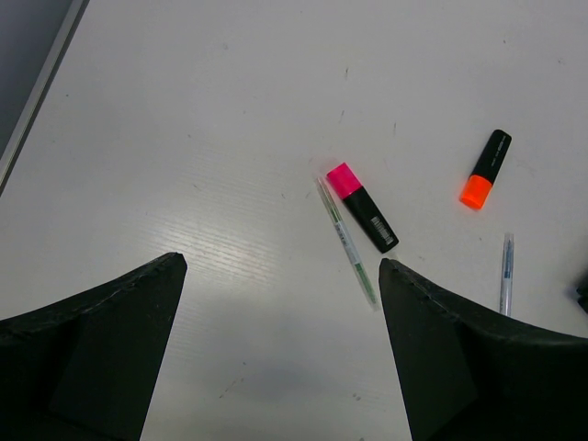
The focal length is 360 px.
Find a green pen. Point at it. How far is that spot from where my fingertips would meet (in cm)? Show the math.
Where the fingertips would meet: at (279, 264), depth ≈ 14.9 cm
Green pen: at (323, 190), depth ≈ 38.9 cm
Ahead = object depth − fingertip depth = 38.9 − 14.9 = 24.0 cm
Right of the fingertips ≈ 3.8 cm
Down from the fingertips ≈ -5.2 cm
Distance = √(ahead² + right² + down²) = √(24.0² + 3.8² + (-5.2)²) = 24.8 cm
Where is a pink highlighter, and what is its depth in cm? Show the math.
Pixel: (345, 184)
Opposite edges: (334, 169), (392, 248)
Size in the image = √((392 − 334)² + (248 − 169)²) = 98 px
Actual size ≈ 10.3 cm
Depth = focal length × actual size / size in the image = 360 × 10.3 / 98 = 37.8 cm
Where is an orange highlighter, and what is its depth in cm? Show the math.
Pixel: (487, 169)
Opposite edges: (476, 164), (497, 174)
Size in the image = √((497 − 476)² + (174 − 164)²) = 23 px
Actual size ≈ 2.6 cm
Depth = focal length × actual size / size in the image = 360 × 2.6 / 23 = 40.7 cm
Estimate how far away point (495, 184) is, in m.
0.423
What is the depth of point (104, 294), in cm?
9.8
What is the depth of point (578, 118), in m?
0.458
